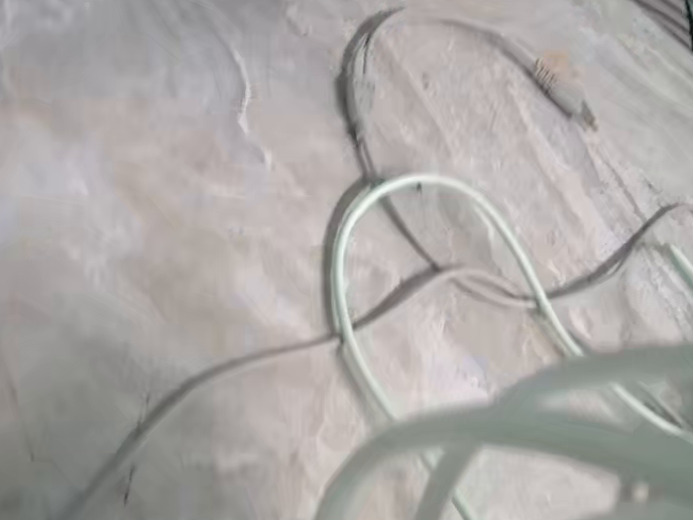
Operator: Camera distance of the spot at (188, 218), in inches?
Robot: 10.0
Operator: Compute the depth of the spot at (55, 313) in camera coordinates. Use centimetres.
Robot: 21.5
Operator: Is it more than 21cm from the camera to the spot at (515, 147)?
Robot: yes
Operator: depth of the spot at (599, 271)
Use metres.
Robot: 0.346
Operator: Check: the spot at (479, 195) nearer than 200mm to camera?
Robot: no
